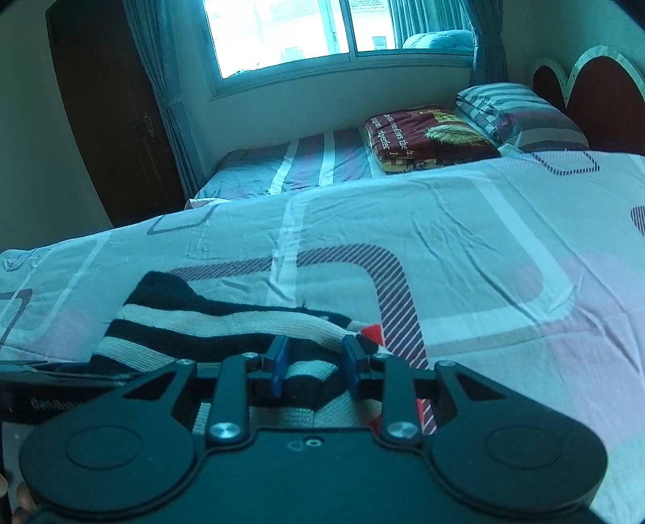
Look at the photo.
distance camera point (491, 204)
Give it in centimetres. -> ~28 cm
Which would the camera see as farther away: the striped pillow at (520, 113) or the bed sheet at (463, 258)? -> the striped pillow
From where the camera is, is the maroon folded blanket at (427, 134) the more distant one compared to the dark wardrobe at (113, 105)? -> no
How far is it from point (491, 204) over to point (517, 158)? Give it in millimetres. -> ~140 mm
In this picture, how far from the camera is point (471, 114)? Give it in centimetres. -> ~114 cm
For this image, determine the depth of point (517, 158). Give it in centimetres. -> ~33 cm
